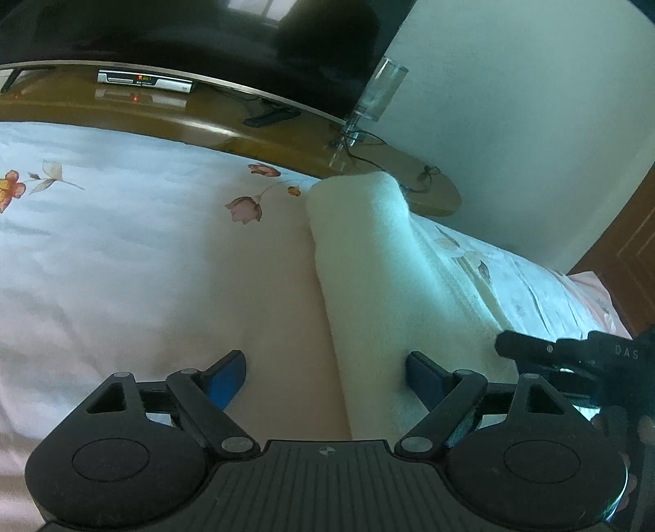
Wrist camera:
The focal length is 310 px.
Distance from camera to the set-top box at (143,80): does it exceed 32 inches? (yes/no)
no
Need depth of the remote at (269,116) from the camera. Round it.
24 inches
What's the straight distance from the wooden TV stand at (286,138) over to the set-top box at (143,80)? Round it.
15 inches
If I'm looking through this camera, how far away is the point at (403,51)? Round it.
28 inches
